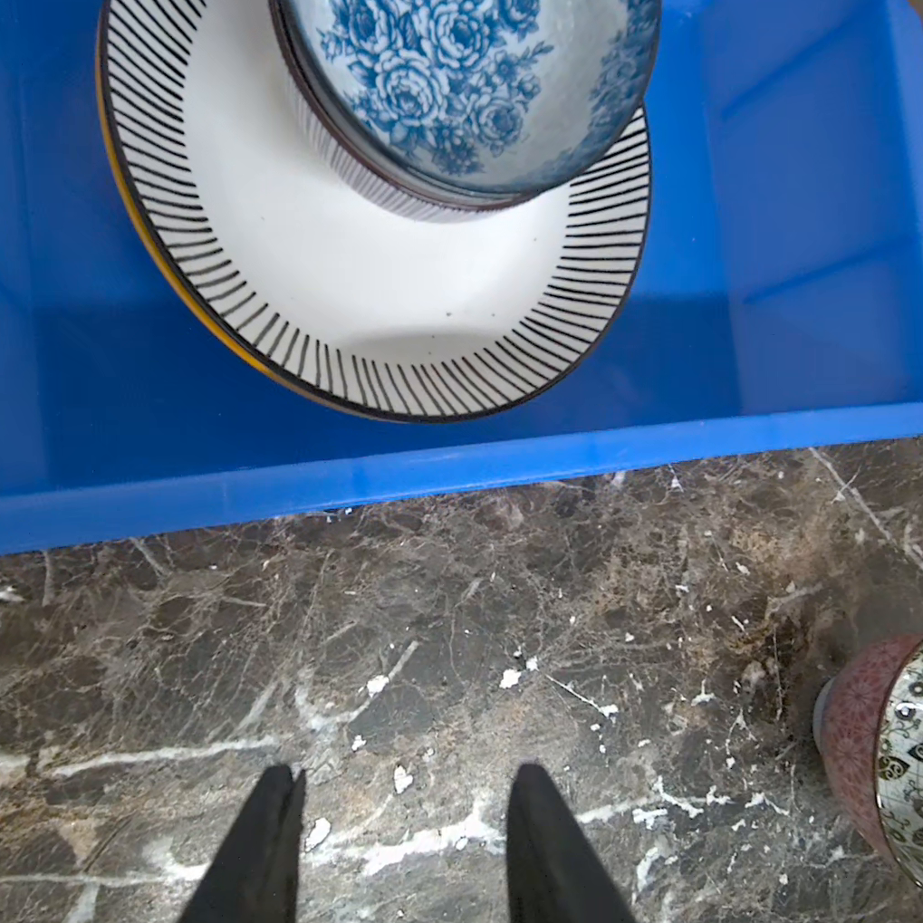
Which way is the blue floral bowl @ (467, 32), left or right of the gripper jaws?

right

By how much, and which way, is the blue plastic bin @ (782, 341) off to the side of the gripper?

19.3 cm to the right, more or less.

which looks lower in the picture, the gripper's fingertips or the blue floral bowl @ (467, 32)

The gripper's fingertips are lower in the picture.

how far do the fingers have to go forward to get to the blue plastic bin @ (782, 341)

23.4 cm from the fingertips.

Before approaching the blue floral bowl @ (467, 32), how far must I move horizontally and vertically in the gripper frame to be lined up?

It's 2.6 cm to the right and 11.7 cm up in the gripper's frame.

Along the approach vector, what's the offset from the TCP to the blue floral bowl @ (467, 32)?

Around 19.5 cm to go.

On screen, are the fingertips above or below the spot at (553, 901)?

In the frame, the fingertips are above the spot at (553, 901).

